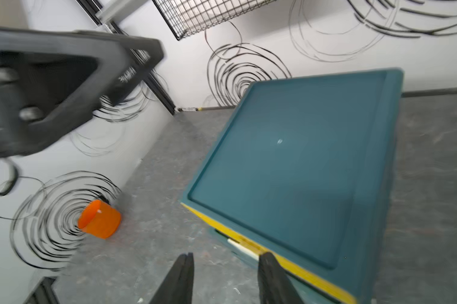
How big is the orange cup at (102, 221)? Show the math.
Physical span ≈ 11.6 cm
Edges: (83, 211), (117, 229)
Span in the image = √((117 − 83)² + (229 − 211)²) = 38 px
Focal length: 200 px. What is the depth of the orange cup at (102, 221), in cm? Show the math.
Distance from the camera = focal length × physical span ÷ span in the image = 200 × 11.6 ÷ 38 = 61.1 cm
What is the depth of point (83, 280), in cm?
57.5
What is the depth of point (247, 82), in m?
0.671
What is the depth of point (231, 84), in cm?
71.0
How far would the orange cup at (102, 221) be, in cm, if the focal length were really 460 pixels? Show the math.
Distance from the camera = focal length × physical span ÷ span in the image = 460 × 11.6 ÷ 38 = 140.4 cm
